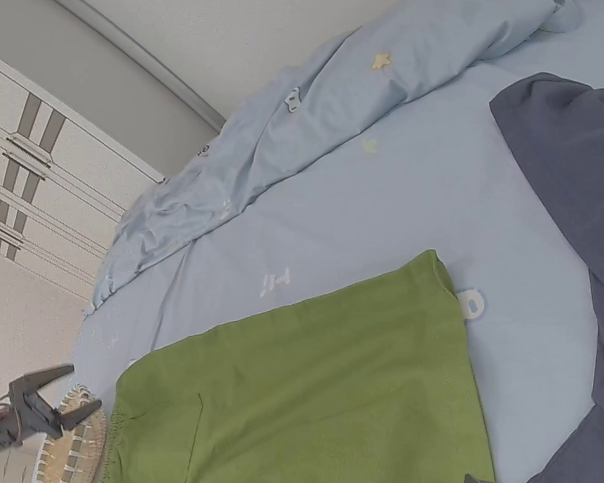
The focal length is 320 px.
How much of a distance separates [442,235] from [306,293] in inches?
6.09

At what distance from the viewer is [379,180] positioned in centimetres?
39.6

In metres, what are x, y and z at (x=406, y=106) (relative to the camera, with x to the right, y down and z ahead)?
(0.149, -0.200, 0.465)

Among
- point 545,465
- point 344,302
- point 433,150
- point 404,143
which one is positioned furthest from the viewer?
point 404,143

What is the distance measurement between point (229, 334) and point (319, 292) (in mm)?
109

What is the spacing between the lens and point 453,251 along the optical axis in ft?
0.878

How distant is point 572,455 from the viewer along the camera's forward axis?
0.121m

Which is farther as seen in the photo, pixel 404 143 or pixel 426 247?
pixel 404 143

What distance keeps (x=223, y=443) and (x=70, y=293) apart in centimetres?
257.0

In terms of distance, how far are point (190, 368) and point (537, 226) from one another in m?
0.390

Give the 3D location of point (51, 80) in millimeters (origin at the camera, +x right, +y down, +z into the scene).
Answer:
(-935, -674, 1047)

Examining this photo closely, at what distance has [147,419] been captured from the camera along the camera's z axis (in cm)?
37.8

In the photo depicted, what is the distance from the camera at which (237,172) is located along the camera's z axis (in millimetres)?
622

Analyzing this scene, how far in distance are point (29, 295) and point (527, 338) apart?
2.889m

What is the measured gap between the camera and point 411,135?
413 millimetres

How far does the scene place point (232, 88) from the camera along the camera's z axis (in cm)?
154.5

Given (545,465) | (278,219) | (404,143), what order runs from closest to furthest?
1. (545,465)
2. (404,143)
3. (278,219)

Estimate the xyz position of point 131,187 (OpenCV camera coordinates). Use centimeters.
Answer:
(-74.4, -26.6, 137.4)

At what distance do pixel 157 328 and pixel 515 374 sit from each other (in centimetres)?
58.4

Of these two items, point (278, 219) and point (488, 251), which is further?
point (278, 219)

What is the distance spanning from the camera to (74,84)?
112.9 centimetres

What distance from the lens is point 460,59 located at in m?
0.413

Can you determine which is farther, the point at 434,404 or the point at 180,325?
the point at 180,325
